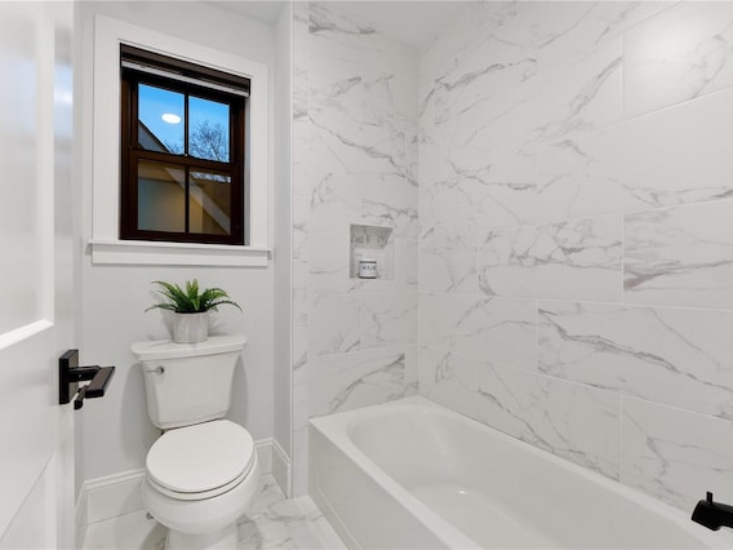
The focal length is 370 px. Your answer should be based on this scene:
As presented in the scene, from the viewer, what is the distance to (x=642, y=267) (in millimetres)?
1265

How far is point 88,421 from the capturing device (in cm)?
160

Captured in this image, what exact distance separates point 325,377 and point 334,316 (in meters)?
0.32

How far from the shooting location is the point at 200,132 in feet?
6.45

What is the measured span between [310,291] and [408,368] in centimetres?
78

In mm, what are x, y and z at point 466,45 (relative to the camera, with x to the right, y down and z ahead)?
(520, -1198, 1929)

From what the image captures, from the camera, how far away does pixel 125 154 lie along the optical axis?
174 centimetres

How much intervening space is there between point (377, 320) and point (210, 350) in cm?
89

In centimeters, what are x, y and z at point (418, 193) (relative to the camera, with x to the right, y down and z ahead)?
(31, -50, 223)

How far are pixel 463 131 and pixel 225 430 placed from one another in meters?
1.82

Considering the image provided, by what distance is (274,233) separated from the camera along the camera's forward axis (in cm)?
201

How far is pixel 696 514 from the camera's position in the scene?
41 cm

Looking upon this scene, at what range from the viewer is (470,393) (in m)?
1.88

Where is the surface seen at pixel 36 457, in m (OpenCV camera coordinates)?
(-0.39, 0.21, 0.42)

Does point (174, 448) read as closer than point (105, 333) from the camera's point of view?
Yes

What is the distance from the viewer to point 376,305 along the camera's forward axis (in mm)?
2071

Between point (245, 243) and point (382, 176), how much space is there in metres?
0.86

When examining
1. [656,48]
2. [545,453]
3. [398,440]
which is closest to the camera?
[656,48]

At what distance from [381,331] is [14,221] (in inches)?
71.1

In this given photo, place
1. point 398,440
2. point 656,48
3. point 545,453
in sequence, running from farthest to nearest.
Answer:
point 398,440 → point 545,453 → point 656,48

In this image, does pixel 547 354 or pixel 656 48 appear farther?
pixel 547 354

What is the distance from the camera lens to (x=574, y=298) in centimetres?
146
